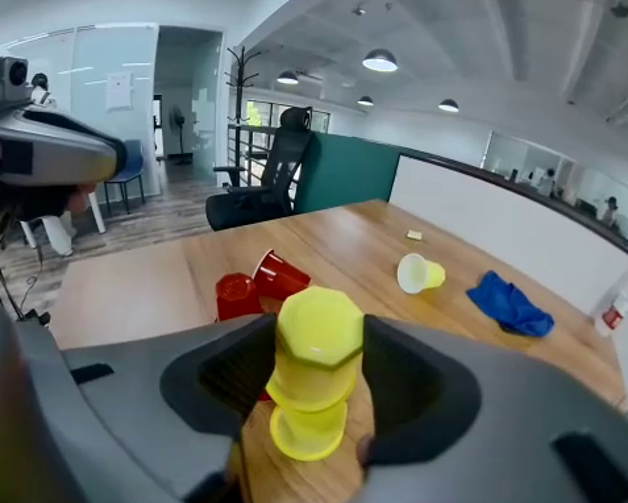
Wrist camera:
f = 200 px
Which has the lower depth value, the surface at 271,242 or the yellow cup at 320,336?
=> the yellow cup at 320,336
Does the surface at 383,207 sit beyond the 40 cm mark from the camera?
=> yes
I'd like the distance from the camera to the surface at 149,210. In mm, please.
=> around 1958 mm
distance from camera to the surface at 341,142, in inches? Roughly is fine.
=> around 37 in
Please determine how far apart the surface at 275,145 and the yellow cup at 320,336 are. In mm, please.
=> around 1490 mm
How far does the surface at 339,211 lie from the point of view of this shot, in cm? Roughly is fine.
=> around 64 cm
